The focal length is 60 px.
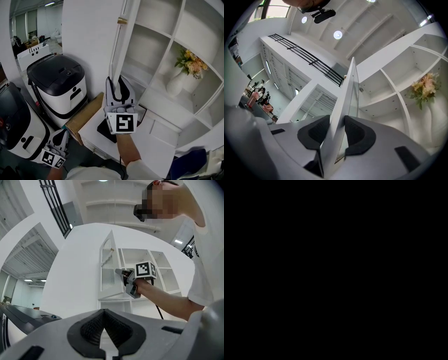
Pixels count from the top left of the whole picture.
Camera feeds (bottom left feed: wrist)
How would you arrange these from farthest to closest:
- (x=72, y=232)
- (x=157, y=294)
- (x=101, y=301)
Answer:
(x=72, y=232) > (x=101, y=301) > (x=157, y=294)

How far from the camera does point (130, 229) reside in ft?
5.858

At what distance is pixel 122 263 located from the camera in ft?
2.434

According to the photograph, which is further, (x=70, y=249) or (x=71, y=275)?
(x=70, y=249)

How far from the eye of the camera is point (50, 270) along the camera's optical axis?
0.935 m

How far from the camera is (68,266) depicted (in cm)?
97.1

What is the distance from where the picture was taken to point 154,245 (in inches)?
54.90

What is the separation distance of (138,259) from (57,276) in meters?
1.406

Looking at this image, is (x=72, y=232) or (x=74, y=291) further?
(x=72, y=232)

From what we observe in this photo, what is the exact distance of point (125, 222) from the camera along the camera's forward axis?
4.306m

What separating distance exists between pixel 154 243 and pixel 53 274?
2.295m

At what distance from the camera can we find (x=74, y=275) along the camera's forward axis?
2.916 ft

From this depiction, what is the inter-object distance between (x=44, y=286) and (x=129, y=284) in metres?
1.336

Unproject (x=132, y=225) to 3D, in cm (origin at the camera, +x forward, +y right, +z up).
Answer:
(453.1, 160.5, 338.7)

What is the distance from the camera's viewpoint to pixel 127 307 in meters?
0.569

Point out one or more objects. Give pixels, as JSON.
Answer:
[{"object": "door", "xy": [108, 271]}]

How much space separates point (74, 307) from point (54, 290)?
457 millimetres

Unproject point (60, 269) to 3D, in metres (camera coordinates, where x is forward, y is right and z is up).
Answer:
(0.940, -0.908, 0.028)
